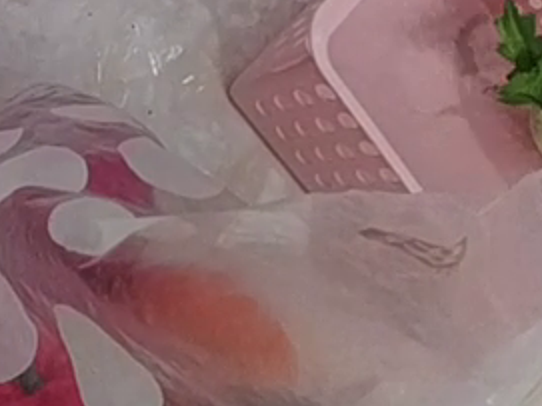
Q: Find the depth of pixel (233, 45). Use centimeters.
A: It's about 33.3 cm away.
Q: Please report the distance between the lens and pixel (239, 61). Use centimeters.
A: 33.4 cm or so.
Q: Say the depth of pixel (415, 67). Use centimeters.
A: Depth: 39.3 cm.
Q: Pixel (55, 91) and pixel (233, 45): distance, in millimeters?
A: Just about 92 mm.
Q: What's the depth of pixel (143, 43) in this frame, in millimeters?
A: Around 308 mm.
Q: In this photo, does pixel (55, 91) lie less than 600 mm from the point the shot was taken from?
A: Yes.
